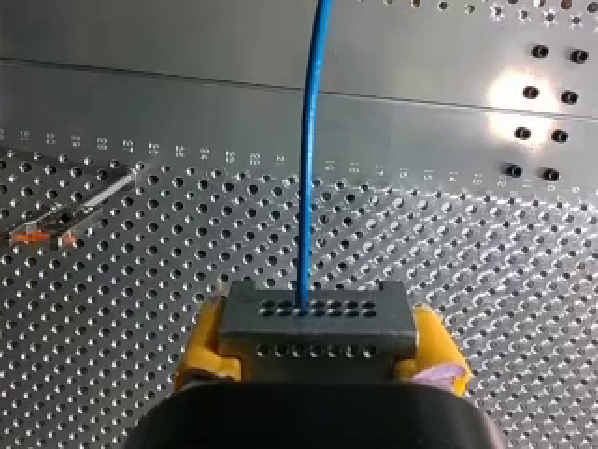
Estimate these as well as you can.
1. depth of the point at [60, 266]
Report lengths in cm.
47.8 cm from the camera.
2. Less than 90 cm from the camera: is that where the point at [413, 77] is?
Yes.
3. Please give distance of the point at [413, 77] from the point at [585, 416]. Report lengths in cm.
Straight line: 35.1 cm.
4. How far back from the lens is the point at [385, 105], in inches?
Somewhere near 17.2 in.
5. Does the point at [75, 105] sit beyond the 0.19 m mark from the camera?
Yes.
